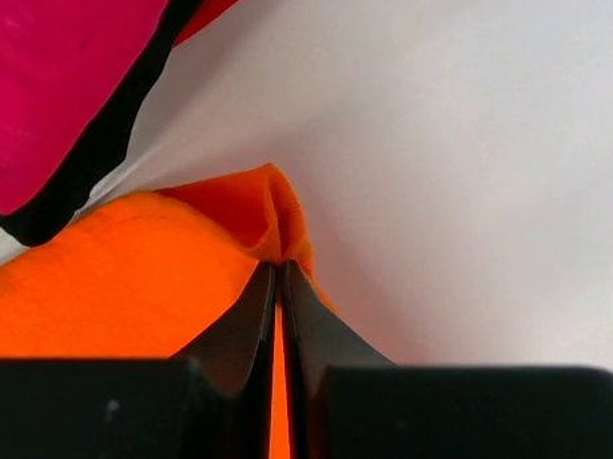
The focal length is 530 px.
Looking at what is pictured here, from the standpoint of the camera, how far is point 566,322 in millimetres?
370

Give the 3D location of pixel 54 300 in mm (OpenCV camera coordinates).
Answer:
(-151, 43, 308)

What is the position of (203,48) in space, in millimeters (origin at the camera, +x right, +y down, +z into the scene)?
(-53, -94, 267)

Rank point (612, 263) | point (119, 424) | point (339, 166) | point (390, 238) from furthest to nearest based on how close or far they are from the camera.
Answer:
point (612, 263) → point (390, 238) → point (339, 166) → point (119, 424)

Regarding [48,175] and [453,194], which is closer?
[48,175]

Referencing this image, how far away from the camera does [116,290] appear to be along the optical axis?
311 millimetres

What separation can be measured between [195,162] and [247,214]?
0.041 metres

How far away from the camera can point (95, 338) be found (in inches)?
12.61

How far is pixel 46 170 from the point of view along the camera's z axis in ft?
0.650

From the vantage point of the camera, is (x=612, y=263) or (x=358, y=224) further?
(x=612, y=263)

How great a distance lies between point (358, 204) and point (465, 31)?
0.369 feet

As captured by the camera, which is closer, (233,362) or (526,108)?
(233,362)

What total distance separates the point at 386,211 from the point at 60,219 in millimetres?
182

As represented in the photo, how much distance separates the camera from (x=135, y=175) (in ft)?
0.941

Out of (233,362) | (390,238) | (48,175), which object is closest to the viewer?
(233,362)

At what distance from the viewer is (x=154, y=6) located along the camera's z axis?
172mm

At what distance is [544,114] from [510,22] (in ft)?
0.192

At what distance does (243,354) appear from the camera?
0.280 ft

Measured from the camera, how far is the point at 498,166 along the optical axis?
31.8cm

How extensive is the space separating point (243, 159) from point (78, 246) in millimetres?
108

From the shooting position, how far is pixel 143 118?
0.904 feet

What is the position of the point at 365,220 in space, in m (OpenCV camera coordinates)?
(0.035, -0.005, 0.318)

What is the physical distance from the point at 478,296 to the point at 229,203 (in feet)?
0.583
